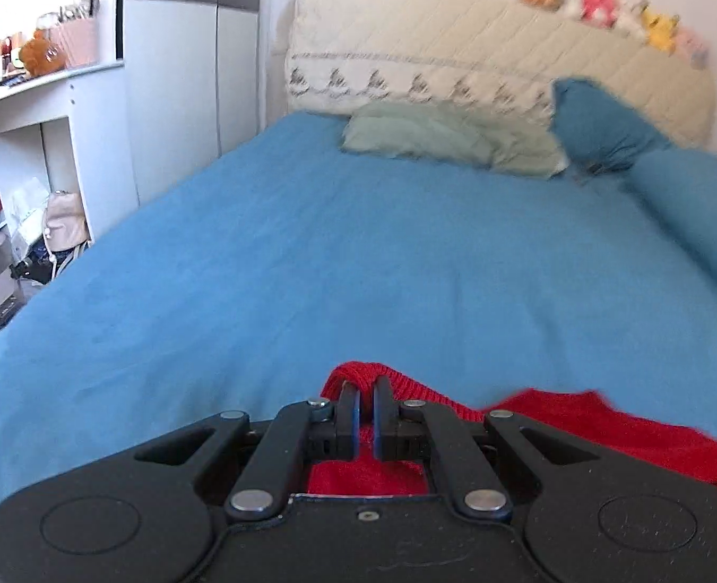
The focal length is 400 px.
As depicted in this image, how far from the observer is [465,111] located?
1147mm

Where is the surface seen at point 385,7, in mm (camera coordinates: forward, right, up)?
(1191, 91, 1065)

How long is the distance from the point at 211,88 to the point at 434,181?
829 millimetres

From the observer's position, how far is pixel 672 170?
2.445 ft

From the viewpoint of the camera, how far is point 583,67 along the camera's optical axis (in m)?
1.119

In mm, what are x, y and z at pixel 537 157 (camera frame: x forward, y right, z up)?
(992, 509, 386)

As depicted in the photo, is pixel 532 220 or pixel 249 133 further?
pixel 249 133

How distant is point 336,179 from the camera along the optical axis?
0.853m

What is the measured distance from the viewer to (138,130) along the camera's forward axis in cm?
80.1

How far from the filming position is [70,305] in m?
0.414

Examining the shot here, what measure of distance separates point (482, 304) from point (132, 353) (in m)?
0.428

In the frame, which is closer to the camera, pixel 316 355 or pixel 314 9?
pixel 316 355

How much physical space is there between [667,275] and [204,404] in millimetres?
779

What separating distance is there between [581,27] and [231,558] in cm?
169.2

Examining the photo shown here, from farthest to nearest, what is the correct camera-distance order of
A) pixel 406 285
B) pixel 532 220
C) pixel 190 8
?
pixel 190 8, pixel 532 220, pixel 406 285

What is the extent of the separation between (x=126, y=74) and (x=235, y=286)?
64.5 cm

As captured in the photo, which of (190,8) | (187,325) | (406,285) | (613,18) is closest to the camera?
(187,325)

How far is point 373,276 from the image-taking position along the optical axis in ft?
1.756

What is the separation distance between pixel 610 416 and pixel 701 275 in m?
0.538

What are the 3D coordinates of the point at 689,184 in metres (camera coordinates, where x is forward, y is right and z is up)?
(0.674, 0.798, 0.267)

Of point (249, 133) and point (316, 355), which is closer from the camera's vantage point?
point (316, 355)

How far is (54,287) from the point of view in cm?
43.6

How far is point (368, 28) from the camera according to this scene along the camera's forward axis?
1234 mm
